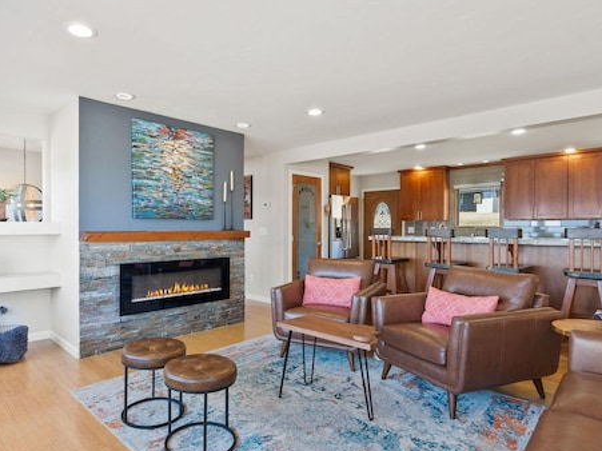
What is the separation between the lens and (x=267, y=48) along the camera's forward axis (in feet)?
8.45

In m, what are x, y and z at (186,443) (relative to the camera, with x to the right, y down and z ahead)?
(-0.64, 1.22, 2.09)

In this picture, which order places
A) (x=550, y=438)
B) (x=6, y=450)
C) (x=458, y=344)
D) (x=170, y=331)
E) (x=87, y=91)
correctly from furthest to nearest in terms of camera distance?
1. (x=170, y=331)
2. (x=87, y=91)
3. (x=458, y=344)
4. (x=6, y=450)
5. (x=550, y=438)

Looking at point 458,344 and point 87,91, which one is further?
point 87,91

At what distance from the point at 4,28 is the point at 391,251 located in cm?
462

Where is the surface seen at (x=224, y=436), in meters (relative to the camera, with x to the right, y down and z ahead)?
(-0.44, 1.21, 2.17)

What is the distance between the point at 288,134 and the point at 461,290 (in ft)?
9.02

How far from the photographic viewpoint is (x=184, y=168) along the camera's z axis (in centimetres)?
422

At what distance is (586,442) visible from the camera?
1.50 meters

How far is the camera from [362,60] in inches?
112

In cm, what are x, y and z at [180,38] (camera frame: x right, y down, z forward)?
(-75, -116, 236)

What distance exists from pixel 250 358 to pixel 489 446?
192cm

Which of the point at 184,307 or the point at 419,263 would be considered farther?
the point at 419,263

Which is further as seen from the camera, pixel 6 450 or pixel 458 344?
pixel 458 344

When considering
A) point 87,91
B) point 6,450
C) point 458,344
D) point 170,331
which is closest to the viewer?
point 6,450

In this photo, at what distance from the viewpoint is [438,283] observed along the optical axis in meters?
4.93

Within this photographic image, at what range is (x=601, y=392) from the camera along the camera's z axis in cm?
192

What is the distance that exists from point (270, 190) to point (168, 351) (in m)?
4.16

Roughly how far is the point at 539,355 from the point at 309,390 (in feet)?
5.08

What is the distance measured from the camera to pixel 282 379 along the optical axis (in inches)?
108

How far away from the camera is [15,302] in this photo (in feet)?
11.8

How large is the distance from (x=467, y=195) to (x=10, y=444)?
762 cm

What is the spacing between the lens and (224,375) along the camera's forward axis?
199 centimetres
